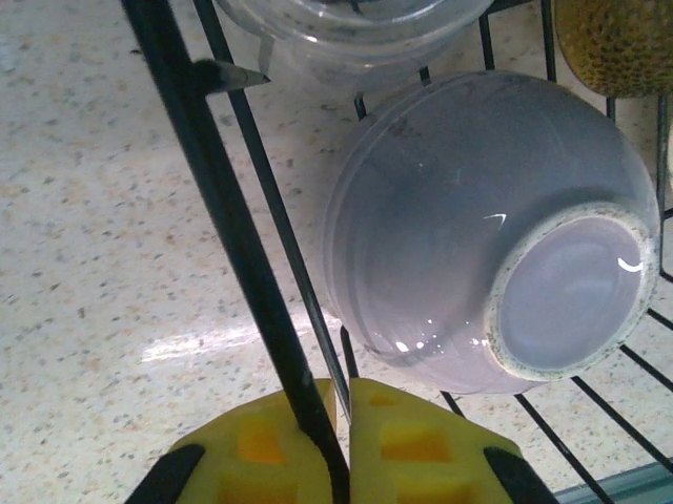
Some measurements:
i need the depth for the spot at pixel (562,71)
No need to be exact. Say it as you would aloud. Eighteen centimetres.
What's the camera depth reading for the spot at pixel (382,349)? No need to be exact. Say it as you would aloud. Eleven centimetres.
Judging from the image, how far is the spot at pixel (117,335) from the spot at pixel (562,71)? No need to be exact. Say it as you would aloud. Twenty-two centimetres.
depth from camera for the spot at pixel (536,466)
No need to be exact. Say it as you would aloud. Twenty-six centimetres.
